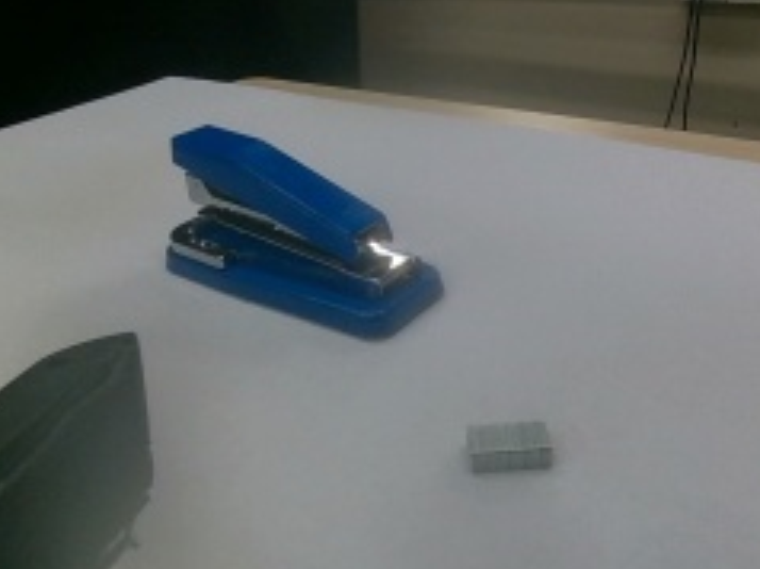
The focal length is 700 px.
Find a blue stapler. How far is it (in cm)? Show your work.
Pixel: (279, 244)
Opposite edges: (275, 306), (321, 177)
Size in pixels = √((321 - 275)² + (306 - 177)²) = 137 px
Real size ≈ 5.7 cm
Depth = focal length · real size / size in pixels = 700 · 5.7 / 137 = 29.1 cm
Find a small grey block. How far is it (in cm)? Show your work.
Pixel: (506, 445)
Opposite edges: (467, 447), (550, 447)
Size in pixels = 550 - 467 = 83 px
Real size ≈ 2.5 cm
Depth = focal length · real size / size in pixels = 700 · 2.5 / 83 = 21.1 cm
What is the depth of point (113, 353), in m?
0.08
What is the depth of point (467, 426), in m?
0.22
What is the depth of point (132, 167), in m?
0.46
